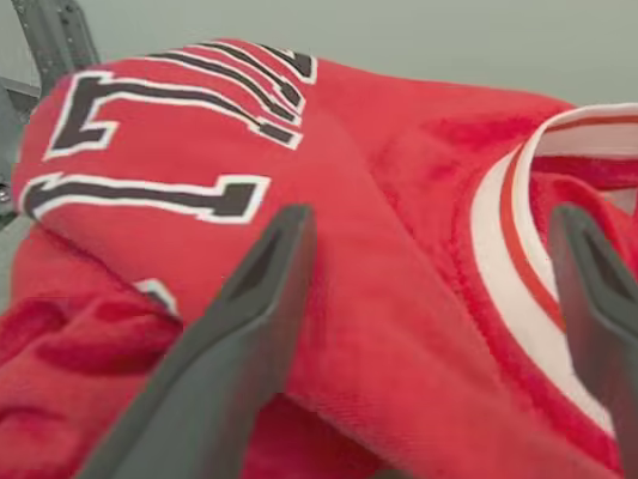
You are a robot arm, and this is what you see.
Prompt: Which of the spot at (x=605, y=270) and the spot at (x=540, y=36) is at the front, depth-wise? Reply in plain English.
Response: The spot at (x=605, y=270) is closest.

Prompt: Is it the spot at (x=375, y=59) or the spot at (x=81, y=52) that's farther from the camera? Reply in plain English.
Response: The spot at (x=81, y=52) is further.

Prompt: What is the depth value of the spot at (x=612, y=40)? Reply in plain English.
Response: I'd estimate 46.7 centimeters.

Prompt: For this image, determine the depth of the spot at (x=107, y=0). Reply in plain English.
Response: Its depth is about 60.4 centimeters.

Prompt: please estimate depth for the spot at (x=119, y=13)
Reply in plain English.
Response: The camera is 61.0 centimeters from the spot at (x=119, y=13).

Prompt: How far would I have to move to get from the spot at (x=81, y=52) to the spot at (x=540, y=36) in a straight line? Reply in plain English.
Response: Best guess: 48.1 centimeters.

